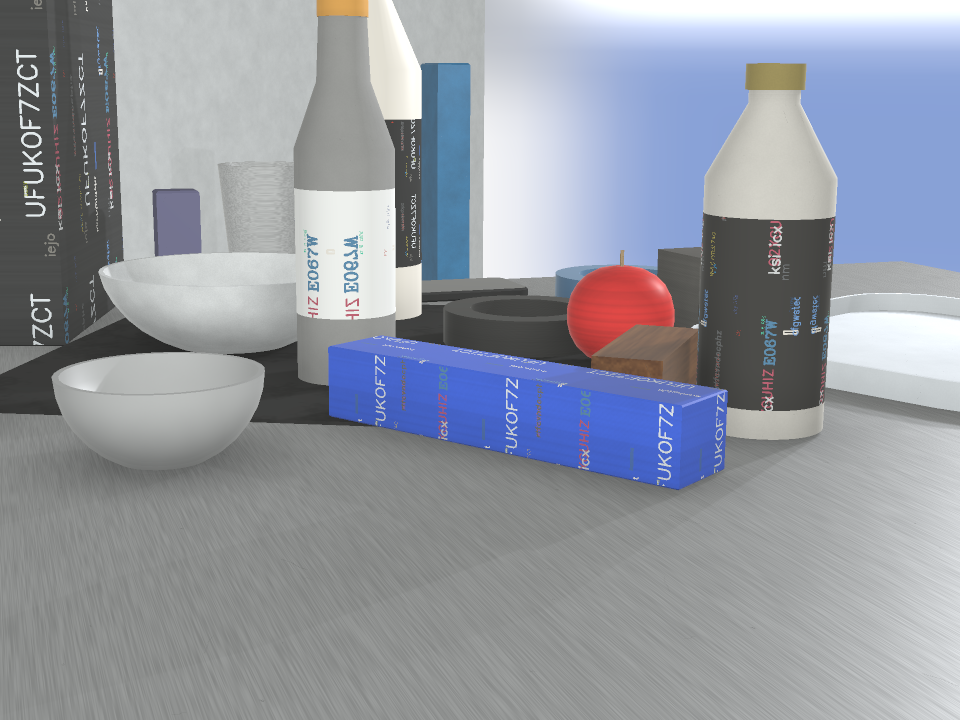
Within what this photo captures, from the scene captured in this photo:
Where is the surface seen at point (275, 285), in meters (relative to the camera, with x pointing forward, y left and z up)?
(0.847, 0.128, 0.047)

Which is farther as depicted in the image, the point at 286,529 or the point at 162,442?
the point at 162,442

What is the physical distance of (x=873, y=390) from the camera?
786 millimetres

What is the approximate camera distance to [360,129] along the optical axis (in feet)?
2.559

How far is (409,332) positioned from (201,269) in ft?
0.532

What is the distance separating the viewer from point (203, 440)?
61.9 cm

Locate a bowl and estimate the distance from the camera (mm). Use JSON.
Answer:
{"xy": [209, 307], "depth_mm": 844}

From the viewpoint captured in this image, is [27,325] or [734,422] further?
[27,325]

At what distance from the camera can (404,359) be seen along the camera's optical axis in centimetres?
69.0

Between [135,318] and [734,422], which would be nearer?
[734,422]

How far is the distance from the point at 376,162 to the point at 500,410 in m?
0.202

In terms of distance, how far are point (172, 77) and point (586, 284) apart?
3594 mm

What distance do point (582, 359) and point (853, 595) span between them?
0.416 meters

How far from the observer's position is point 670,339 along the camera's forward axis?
717mm

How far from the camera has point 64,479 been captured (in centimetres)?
61.8

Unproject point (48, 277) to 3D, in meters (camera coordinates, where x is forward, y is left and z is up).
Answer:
(0.917, 0.293, 0.056)

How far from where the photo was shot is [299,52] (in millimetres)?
4756

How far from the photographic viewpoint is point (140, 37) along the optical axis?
405.4 cm
